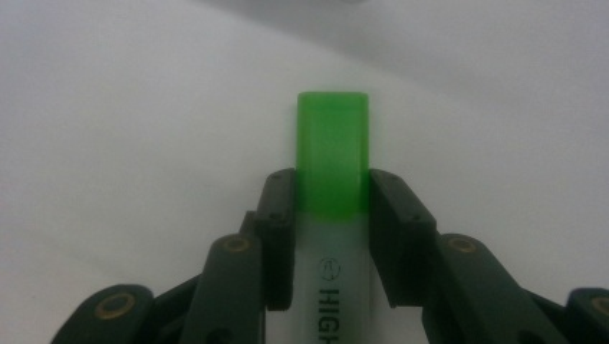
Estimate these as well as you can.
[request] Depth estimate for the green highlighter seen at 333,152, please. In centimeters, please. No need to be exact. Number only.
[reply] 8
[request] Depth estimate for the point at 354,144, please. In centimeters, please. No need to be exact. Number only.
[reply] 8
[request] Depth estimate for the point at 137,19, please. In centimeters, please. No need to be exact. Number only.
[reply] 12
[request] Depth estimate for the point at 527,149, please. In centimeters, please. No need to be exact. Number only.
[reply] 11
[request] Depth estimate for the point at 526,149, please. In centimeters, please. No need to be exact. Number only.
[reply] 11
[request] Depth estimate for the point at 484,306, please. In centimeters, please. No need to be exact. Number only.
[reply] 5
